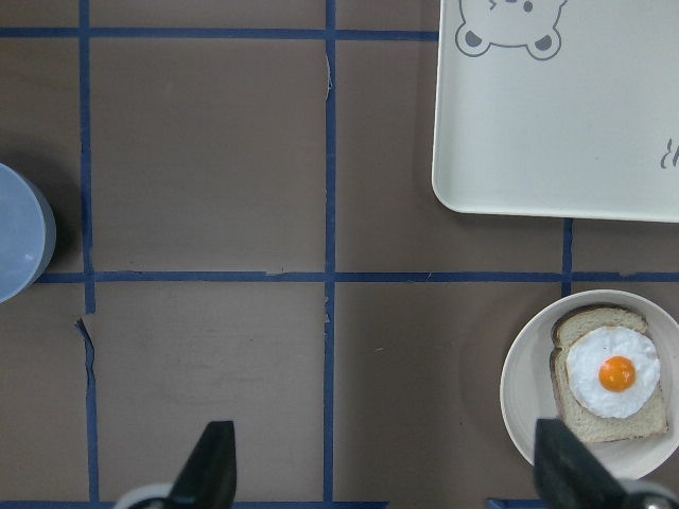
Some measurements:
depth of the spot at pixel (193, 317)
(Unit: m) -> 0.492
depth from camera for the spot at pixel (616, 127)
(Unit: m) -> 0.488
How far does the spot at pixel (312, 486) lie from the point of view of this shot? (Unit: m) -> 0.505
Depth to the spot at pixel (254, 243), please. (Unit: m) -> 0.490
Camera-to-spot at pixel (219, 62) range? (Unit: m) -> 0.479
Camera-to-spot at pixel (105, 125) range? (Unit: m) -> 0.480
